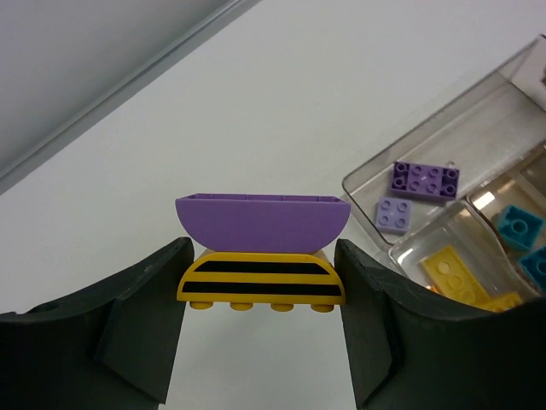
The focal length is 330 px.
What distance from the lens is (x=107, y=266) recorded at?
413 mm

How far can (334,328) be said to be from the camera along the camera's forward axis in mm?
337

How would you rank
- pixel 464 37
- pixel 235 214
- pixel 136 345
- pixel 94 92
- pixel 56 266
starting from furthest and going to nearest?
pixel 94 92 → pixel 56 266 → pixel 464 37 → pixel 235 214 → pixel 136 345

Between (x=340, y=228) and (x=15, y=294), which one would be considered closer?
(x=340, y=228)

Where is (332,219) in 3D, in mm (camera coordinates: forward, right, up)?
(119, 20, -4)

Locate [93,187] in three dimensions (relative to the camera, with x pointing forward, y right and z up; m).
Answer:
(0.447, -0.245, 0.030)

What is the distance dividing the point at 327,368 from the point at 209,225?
270 mm

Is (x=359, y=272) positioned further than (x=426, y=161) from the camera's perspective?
No

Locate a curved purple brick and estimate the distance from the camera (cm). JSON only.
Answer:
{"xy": [261, 220], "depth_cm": 11.9}

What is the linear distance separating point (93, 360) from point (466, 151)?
38.0 centimetres

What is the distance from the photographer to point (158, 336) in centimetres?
10.6

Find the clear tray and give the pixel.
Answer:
(444,137)

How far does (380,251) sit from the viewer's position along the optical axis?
346 millimetres

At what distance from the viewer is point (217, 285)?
0.405 feet

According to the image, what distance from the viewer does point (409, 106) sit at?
0.38 meters

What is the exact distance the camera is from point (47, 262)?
43.5cm

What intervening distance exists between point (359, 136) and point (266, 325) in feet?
0.77

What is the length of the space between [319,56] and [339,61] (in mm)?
26

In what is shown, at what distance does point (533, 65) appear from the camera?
1.055 feet
